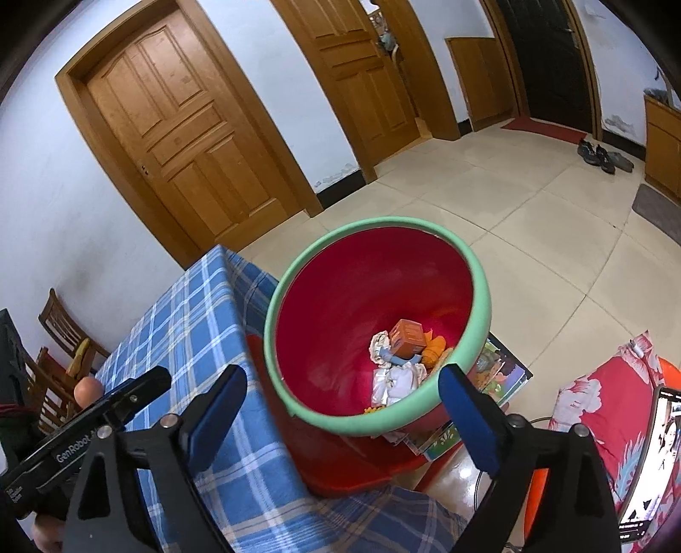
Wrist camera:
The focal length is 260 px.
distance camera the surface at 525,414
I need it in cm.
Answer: ~49.4 cm
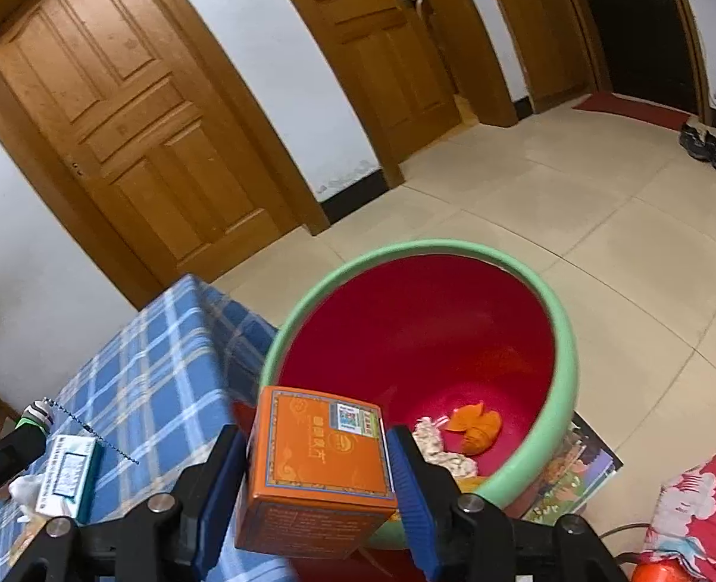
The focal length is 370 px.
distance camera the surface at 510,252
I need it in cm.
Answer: ~110.8 cm
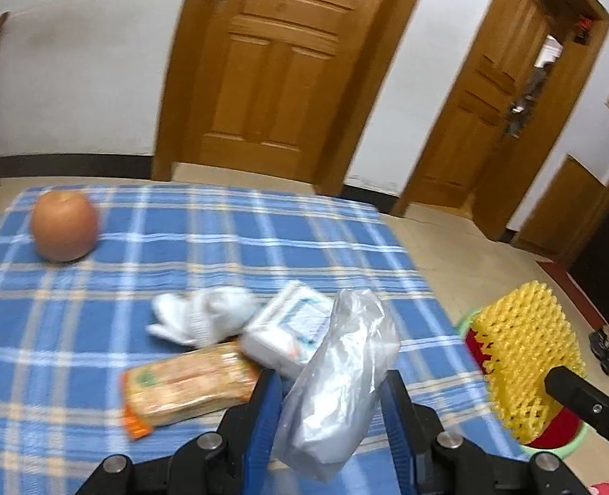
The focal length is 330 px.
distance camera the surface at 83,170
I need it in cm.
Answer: ~137.5 cm
